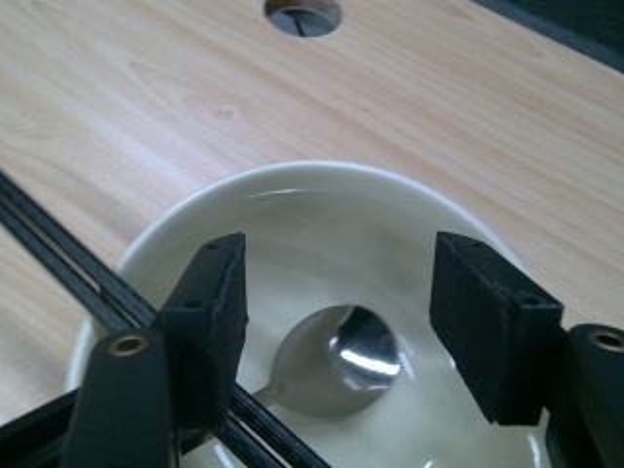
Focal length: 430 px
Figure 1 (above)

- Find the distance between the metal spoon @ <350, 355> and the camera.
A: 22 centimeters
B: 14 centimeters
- B
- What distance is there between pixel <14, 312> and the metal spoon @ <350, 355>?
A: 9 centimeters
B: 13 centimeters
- B
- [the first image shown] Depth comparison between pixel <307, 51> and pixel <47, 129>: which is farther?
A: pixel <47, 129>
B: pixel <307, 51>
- B
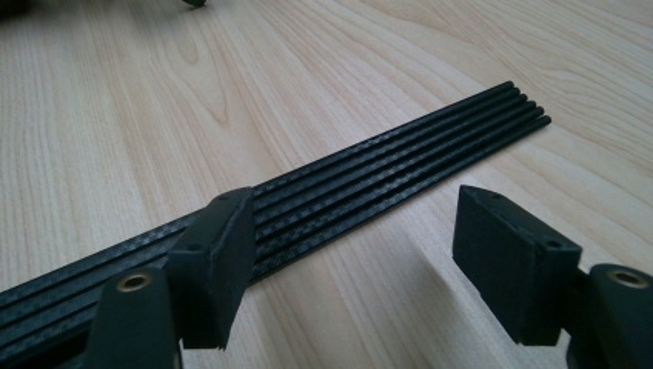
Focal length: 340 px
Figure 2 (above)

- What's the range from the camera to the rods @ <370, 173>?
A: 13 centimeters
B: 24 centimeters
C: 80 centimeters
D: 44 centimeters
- A
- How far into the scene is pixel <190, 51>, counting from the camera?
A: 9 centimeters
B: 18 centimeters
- B
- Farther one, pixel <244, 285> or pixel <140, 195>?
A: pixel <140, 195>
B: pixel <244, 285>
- A
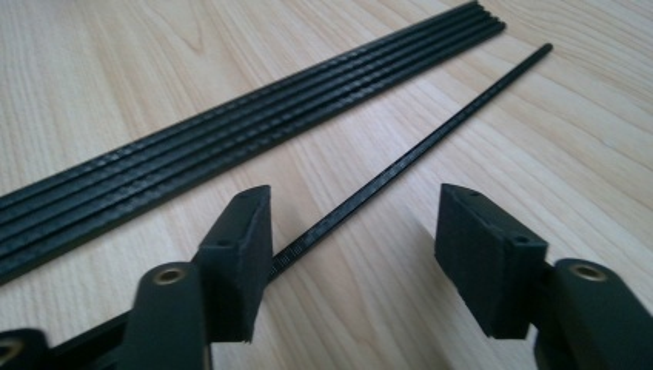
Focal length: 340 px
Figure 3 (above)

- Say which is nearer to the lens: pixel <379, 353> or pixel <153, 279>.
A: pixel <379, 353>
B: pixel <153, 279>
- B
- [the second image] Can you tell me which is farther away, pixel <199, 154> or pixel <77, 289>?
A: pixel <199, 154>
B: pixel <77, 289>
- A
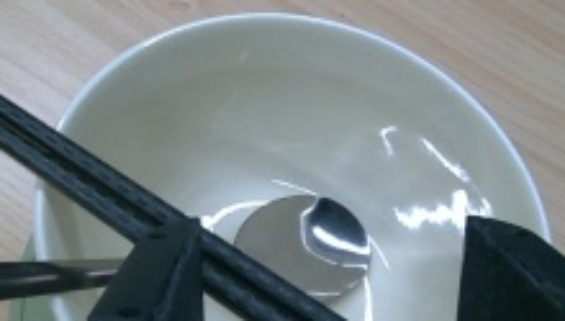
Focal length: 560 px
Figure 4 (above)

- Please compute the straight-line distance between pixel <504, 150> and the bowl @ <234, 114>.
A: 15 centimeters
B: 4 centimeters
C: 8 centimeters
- C
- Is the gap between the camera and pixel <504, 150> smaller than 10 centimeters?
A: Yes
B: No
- B
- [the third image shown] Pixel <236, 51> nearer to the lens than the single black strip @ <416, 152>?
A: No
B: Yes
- A
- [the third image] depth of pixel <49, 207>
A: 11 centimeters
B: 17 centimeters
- A
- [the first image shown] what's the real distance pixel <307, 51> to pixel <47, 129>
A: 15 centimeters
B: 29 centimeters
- A
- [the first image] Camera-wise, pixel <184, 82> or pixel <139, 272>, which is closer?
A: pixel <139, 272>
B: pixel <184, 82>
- A
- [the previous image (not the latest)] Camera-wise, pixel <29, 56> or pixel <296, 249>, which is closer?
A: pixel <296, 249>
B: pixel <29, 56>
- A
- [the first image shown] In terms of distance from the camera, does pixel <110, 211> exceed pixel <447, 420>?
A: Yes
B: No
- A
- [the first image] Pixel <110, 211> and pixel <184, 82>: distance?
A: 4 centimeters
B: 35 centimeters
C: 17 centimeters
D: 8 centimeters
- D
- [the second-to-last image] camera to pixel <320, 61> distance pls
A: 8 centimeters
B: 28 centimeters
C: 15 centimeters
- C
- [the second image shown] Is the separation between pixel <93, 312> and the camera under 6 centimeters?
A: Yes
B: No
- B
